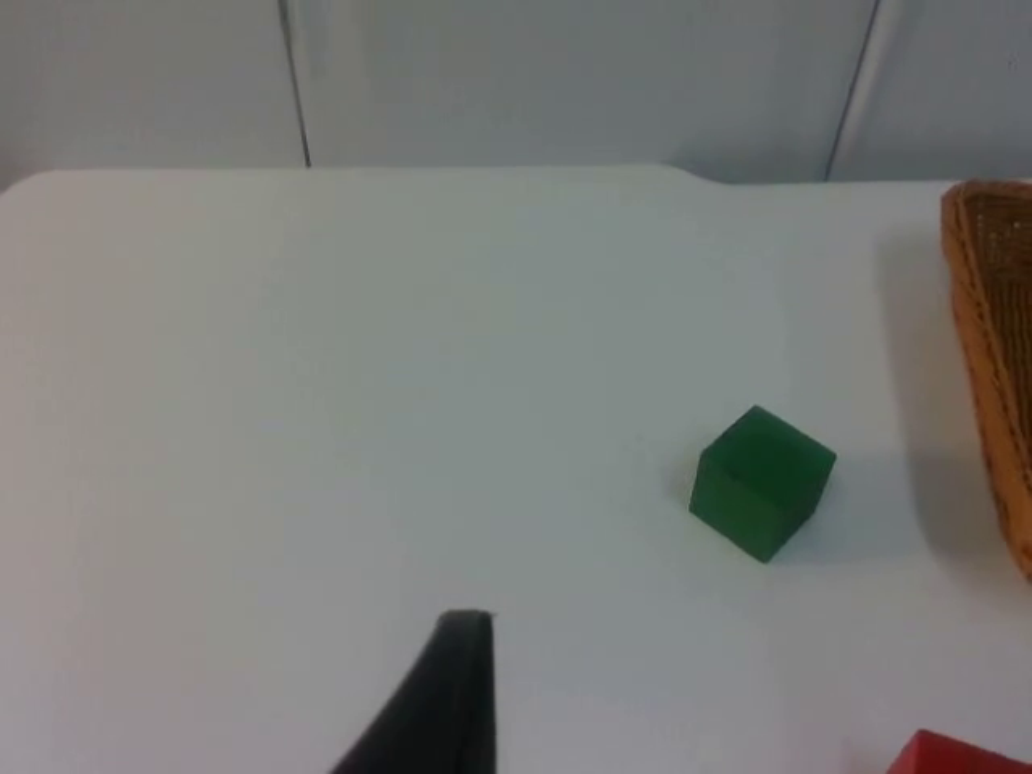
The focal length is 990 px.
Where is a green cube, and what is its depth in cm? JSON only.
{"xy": [761, 476], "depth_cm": 49.3}
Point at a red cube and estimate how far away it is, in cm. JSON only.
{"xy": [929, 745], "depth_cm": 40.3}
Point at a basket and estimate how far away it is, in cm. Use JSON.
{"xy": [987, 216], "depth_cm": 64.0}
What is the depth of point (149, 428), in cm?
56.9
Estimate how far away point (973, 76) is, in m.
0.72
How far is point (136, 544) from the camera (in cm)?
51.6
